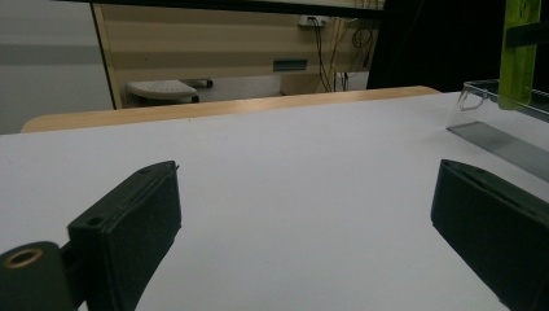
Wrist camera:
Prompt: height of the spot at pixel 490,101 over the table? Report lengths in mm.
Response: 62

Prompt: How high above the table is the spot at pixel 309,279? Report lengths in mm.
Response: 0

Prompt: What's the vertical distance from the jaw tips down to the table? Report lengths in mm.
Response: 106

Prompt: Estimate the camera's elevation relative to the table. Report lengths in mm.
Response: 171

